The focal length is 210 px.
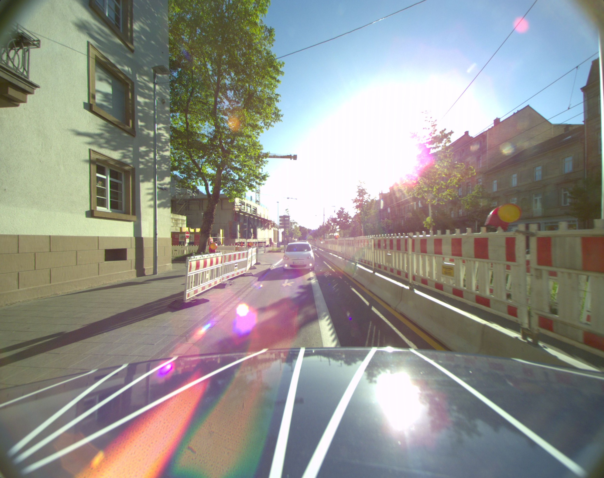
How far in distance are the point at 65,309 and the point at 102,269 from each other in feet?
7.40

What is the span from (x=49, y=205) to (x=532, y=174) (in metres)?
42.9

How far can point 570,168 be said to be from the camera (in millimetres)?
23780

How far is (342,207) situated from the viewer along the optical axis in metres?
28.5

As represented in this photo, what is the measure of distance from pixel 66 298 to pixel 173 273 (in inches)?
174

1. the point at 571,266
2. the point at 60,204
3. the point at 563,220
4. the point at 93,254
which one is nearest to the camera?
the point at 571,266

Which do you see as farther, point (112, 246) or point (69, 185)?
point (112, 246)

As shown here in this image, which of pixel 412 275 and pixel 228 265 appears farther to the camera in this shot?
pixel 228 265

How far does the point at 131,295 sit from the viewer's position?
6.12 metres

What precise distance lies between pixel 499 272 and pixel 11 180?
906 cm

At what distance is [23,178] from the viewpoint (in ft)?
16.0

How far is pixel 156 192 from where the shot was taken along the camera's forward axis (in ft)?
30.3

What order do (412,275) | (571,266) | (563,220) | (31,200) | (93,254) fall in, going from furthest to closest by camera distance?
(563,220)
(93,254)
(31,200)
(412,275)
(571,266)

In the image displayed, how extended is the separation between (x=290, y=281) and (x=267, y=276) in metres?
1.71

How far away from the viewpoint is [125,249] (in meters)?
7.63

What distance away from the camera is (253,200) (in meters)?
52.4

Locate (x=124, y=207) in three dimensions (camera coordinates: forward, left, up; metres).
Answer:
(7.74, 6.51, 1.23)

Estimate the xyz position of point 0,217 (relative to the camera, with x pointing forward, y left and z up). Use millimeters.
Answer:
(4545, 6484, 504)

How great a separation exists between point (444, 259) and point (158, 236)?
1048 cm

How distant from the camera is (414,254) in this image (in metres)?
3.91

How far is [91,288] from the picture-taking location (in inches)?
252

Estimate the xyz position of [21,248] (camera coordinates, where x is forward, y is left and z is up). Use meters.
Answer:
(4.85, 6.43, -0.15)

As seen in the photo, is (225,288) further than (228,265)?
No
